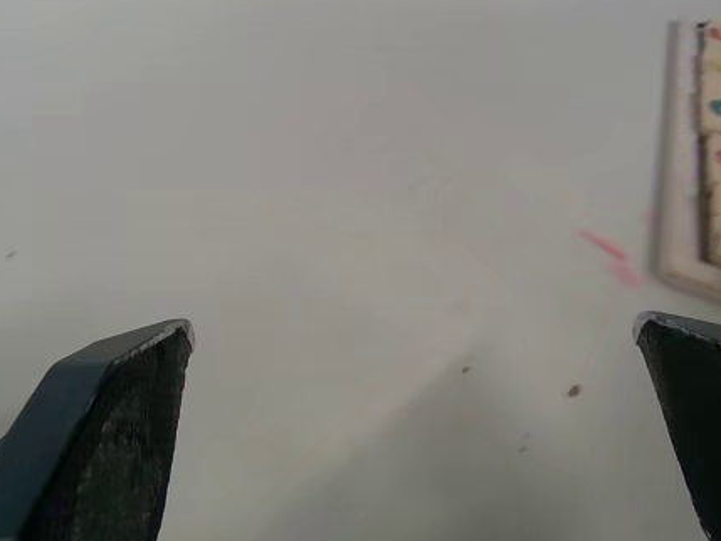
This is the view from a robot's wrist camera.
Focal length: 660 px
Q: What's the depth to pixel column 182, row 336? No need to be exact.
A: Around 10 centimetres.
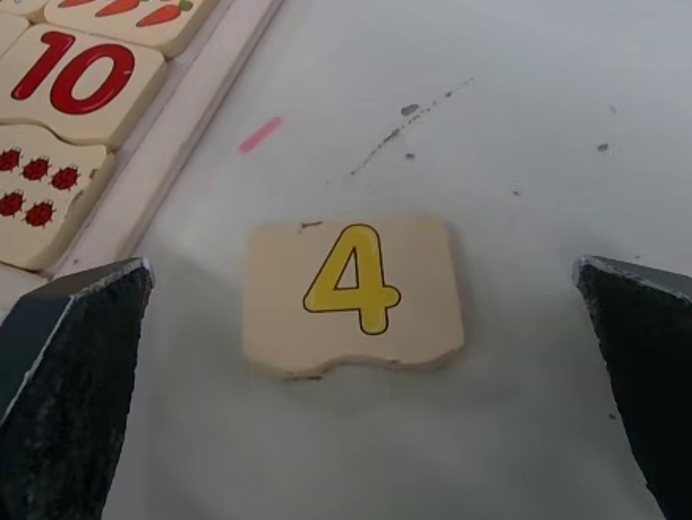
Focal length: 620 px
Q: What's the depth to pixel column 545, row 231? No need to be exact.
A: Around 11 centimetres.
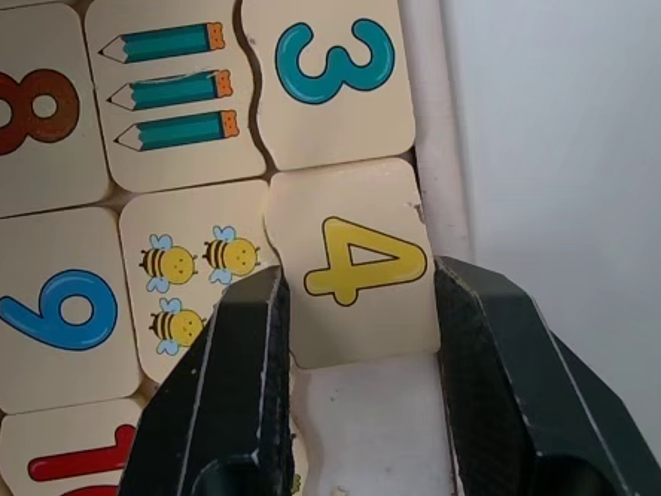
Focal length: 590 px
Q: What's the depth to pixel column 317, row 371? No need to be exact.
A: Around 11 centimetres.
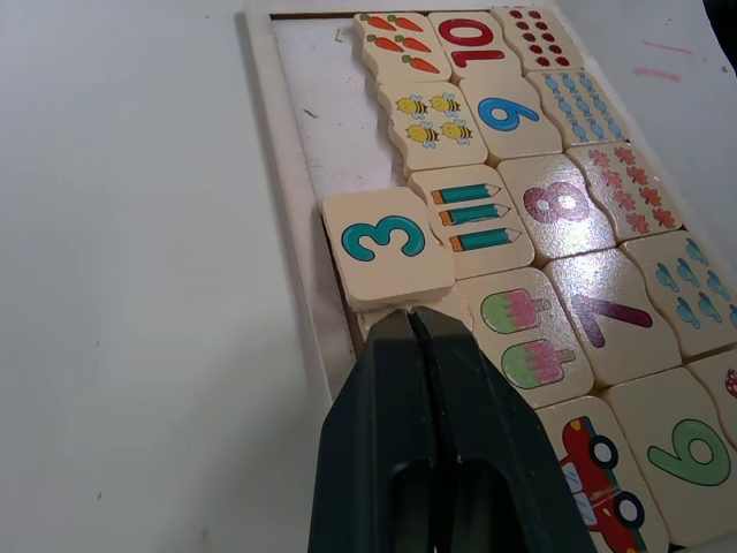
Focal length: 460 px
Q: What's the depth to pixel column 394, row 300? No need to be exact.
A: Around 11 centimetres.
